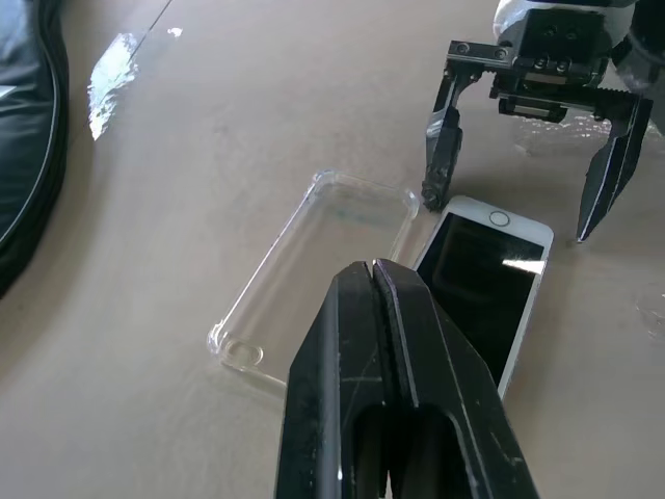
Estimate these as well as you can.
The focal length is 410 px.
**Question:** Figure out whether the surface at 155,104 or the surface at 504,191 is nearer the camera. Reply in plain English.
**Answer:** the surface at 504,191

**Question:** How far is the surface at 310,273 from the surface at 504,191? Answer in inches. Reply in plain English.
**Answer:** Roughly 4.8 inches in a straight line.

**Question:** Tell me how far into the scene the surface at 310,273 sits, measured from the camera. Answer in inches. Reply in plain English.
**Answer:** It's roughly 8.0 inches from the lens.

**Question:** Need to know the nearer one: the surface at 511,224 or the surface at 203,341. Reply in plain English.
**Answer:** Closer: the surface at 203,341

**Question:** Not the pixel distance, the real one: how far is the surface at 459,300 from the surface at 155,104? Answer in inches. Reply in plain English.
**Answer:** Around 10.2 inches.

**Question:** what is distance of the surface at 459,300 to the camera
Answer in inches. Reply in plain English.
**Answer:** Around 7.4 inches.

